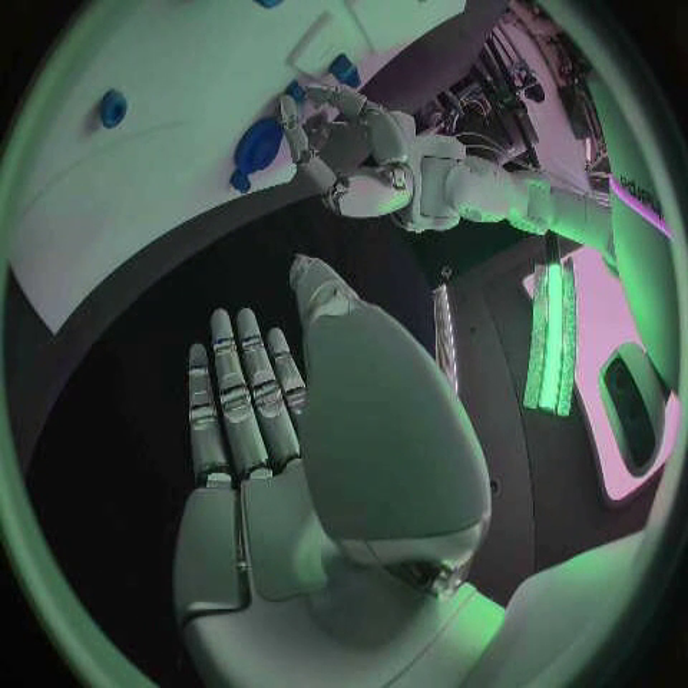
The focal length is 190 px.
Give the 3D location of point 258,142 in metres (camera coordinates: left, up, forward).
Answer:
(0.085, 0.168, 0.152)

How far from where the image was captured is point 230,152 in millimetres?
143

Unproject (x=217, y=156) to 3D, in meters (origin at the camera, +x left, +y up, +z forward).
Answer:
(0.119, 0.145, 0.133)

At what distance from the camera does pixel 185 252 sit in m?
0.199

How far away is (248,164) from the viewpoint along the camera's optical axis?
6.53 inches

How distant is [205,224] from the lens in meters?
0.213

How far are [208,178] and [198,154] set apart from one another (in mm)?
37

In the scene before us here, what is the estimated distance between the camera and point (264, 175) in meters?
0.234

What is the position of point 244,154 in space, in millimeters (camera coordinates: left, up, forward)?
(98, 156, 150)

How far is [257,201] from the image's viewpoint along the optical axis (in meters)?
0.290

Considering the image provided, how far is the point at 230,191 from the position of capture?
19.5 cm

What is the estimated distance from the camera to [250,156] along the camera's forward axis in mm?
160

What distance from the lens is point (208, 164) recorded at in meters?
0.131
